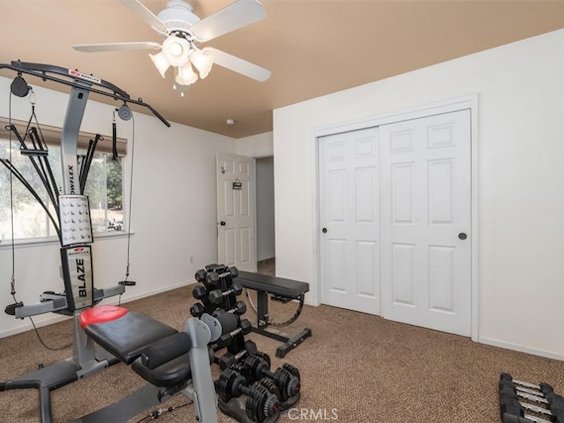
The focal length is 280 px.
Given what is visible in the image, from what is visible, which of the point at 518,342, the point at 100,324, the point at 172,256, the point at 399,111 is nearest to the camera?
the point at 100,324

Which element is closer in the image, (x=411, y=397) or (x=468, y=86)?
(x=411, y=397)

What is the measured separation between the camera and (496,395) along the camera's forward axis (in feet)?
5.93

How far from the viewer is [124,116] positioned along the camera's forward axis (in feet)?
7.42

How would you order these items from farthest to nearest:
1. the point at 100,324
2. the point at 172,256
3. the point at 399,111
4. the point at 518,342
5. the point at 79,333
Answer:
the point at 172,256, the point at 399,111, the point at 518,342, the point at 79,333, the point at 100,324

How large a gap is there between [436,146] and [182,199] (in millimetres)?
3367

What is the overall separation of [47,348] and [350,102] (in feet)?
12.3

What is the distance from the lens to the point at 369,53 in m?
2.42

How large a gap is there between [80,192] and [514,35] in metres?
3.54

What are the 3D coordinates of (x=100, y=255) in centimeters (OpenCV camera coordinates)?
(-217, 52, 329)

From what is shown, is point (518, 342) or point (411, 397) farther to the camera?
point (518, 342)

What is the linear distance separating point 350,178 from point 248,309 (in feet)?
6.30

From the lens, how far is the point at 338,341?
2503 millimetres

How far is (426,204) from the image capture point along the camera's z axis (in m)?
2.75

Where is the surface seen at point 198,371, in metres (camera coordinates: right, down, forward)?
(-0.39, 0.75, 1.30)

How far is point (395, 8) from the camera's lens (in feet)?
6.09

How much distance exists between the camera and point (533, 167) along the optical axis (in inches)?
89.2

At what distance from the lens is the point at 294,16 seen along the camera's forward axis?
6.21 feet

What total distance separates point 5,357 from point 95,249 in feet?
4.17

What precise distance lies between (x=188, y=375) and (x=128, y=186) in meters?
2.96

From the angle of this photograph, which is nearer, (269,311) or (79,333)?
(79,333)

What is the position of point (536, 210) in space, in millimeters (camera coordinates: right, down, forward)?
(1958, -8, 2259)

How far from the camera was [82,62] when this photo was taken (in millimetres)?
2390
